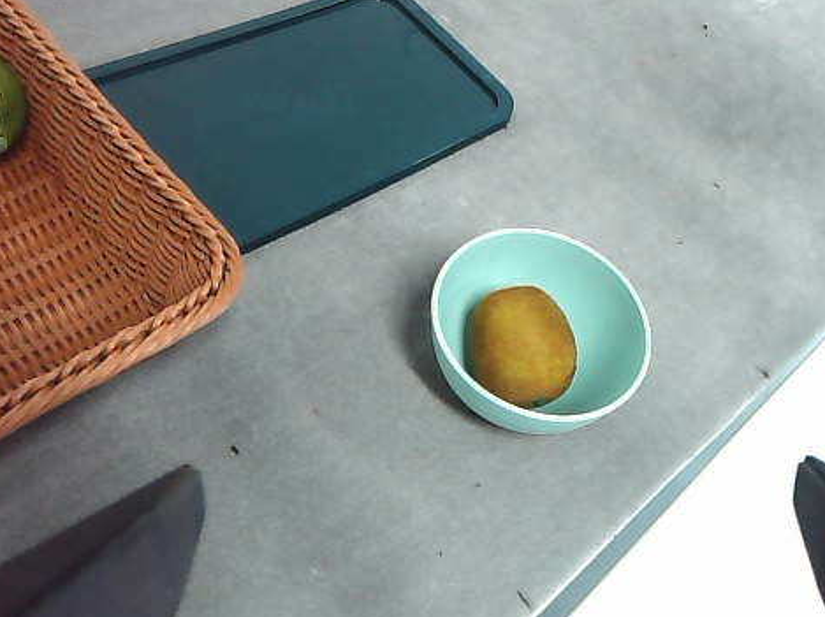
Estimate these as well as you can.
> Which way should the end effector shift to line up with the mint-green bowl seen at <597, 297>, left or right?
Right
> Which way should the end effector shift to line up with the wicker basket seen at <76, 255>, left or right?
Left
> How far ahead along the tool axis is the wicker basket seen at <76, 255> from the TCP, in meters?
About 0.295 meters
